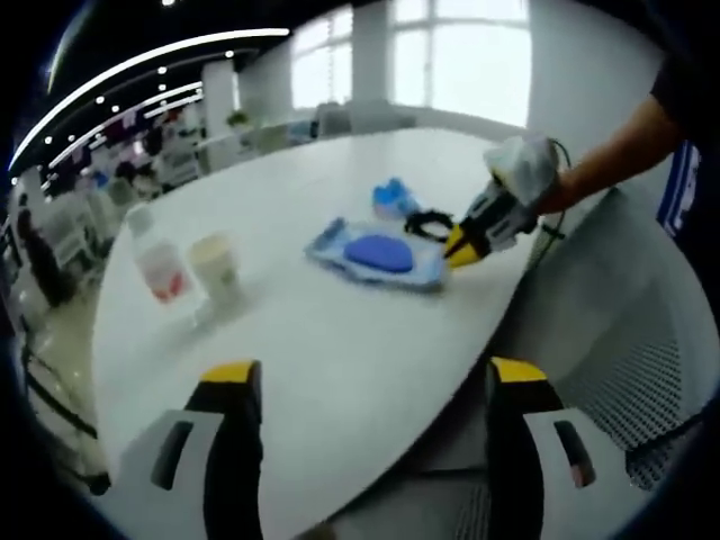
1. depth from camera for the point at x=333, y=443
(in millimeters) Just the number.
167
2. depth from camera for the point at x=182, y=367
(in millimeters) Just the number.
207
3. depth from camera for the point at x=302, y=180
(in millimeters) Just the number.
680
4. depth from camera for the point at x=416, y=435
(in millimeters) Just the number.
172
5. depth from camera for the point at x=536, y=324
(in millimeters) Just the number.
260
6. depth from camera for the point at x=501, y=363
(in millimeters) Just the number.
96
